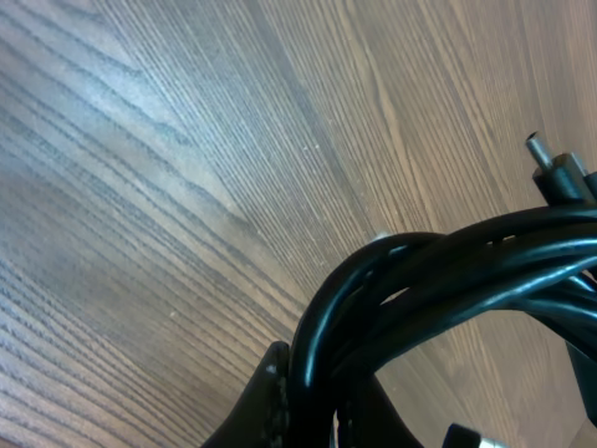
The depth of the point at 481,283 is 7.7 cm.
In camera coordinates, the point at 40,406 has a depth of 25.3 cm.
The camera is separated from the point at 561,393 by 71.4 cm.
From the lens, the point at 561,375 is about 69.5 cm away.
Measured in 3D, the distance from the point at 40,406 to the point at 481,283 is 27.8 cm.
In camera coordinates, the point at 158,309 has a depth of 27.8 cm.
